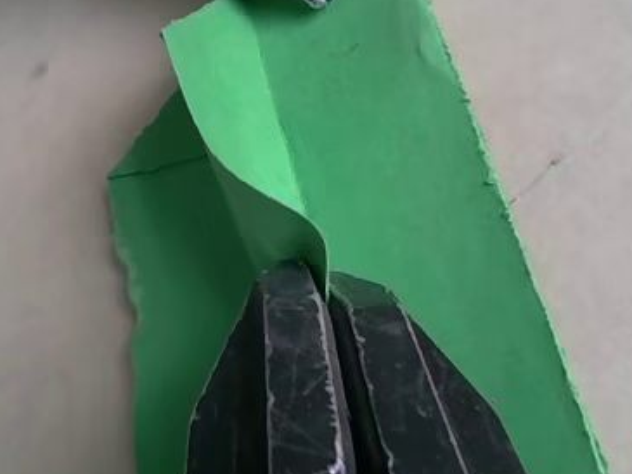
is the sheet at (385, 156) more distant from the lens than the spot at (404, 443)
Yes
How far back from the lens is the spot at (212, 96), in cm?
12.3 centimeters
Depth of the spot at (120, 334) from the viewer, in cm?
13.3 centimeters
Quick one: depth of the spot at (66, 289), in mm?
140 millimeters
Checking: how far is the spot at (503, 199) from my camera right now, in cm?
11.7 centimeters
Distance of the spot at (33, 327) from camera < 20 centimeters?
Yes
